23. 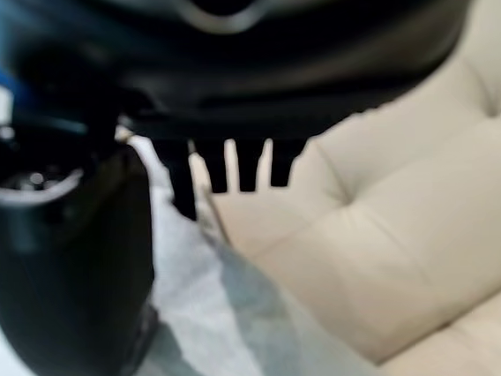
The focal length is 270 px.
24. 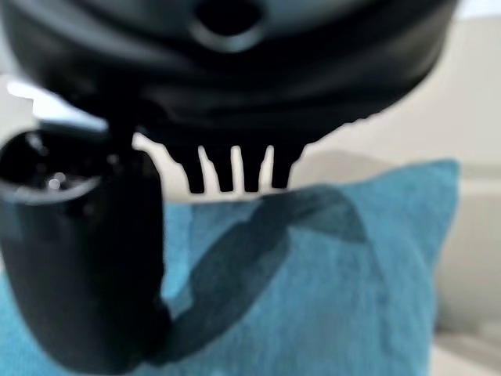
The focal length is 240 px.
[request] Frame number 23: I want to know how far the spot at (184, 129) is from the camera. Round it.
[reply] 7 centimetres
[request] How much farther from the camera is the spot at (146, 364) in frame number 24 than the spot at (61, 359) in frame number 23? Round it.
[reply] 3 centimetres
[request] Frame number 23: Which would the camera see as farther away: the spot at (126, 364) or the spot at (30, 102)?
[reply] the spot at (126, 364)
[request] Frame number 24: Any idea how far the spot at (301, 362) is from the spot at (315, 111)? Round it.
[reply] 8 centimetres
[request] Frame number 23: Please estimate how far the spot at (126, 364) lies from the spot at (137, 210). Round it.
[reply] 5 centimetres
